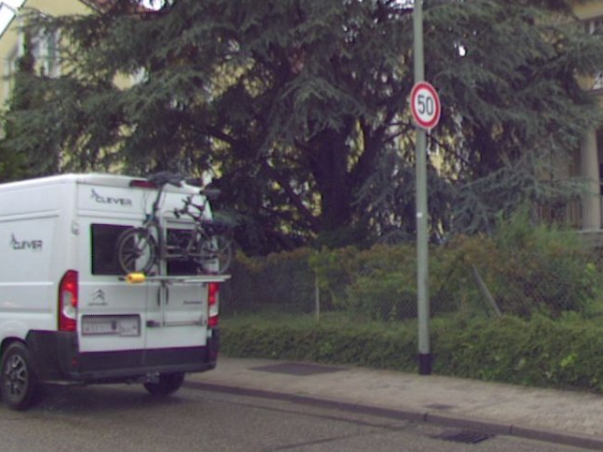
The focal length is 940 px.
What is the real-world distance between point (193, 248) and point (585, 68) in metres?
11.9

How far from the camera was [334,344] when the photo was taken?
13419 mm

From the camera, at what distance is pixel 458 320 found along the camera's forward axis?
1357 cm

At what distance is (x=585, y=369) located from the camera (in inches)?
409

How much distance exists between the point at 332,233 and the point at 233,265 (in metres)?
10.0

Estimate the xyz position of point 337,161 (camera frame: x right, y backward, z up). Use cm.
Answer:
(79, -1999, 133)

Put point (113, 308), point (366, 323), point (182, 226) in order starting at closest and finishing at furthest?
point (113, 308), point (182, 226), point (366, 323)

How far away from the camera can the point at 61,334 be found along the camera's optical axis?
9.51m

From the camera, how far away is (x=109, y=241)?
9.10 metres

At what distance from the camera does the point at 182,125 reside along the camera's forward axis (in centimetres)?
1916

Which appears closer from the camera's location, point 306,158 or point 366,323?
point 366,323

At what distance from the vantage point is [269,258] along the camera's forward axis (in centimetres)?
1010

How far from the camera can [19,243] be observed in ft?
34.1

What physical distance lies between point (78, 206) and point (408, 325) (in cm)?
580

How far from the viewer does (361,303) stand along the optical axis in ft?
47.1

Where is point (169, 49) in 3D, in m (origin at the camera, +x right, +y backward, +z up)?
(-2.27, -16.62, 2.99)

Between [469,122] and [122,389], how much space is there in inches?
448

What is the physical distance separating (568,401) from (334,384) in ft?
9.45

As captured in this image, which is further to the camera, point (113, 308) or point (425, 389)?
point (425, 389)

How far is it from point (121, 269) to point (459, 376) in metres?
4.76

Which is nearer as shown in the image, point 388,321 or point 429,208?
point 388,321

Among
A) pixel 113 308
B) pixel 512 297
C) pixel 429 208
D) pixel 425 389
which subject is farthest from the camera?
pixel 429 208

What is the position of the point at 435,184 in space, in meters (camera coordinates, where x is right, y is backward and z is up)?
(2.44, -16.82, 0.73)
